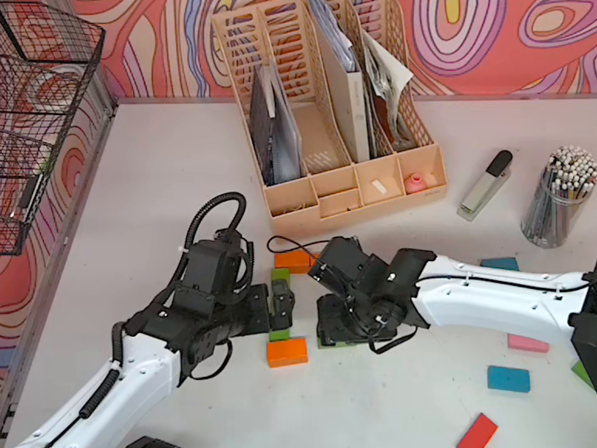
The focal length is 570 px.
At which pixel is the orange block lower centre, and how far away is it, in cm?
(290, 353), 87.8 cm
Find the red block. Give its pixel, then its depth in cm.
(479, 432), 80.8 cm
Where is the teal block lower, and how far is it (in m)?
(516, 381), 0.851 m
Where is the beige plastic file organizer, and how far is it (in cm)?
(338, 125), 105.8 cm
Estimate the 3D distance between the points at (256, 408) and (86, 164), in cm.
63.4
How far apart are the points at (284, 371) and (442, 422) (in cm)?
24.5
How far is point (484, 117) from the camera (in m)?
1.213
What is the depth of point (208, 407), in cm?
83.4
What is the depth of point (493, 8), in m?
1.108
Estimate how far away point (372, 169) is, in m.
1.011
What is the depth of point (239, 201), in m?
0.716
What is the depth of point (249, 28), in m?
1.025
